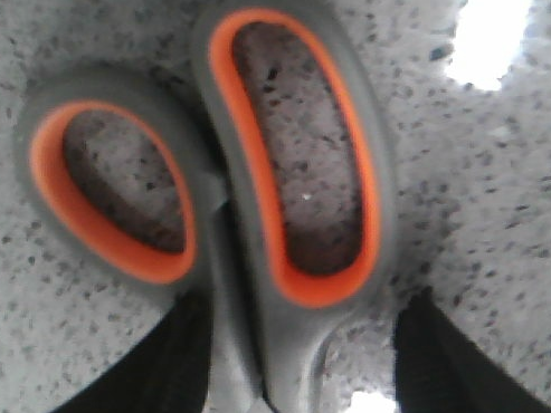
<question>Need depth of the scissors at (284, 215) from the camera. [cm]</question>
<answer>I'd say 12.5 centimeters.</answer>
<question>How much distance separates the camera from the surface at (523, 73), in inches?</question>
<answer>It's 4.1 inches away.</answer>
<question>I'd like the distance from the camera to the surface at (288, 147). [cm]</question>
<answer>Its depth is about 11.8 centimeters.</answer>
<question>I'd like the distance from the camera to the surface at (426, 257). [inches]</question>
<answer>4.9 inches, roughly.</answer>
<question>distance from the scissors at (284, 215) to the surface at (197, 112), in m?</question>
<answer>0.030 meters or so.</answer>
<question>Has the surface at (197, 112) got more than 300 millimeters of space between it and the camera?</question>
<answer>no</answer>
